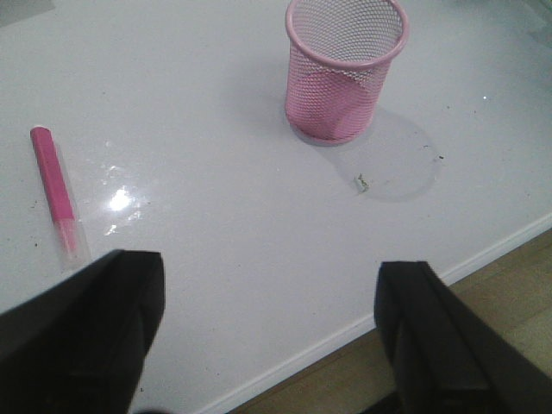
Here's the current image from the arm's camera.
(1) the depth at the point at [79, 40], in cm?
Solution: approximately 42.3 cm
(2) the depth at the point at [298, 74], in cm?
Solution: approximately 32.1 cm
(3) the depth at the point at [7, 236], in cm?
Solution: approximately 32.7 cm
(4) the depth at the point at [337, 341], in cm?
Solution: approximately 29.7 cm
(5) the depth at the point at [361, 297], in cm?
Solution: approximately 31.2 cm
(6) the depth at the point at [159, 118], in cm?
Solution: approximately 38.2 cm
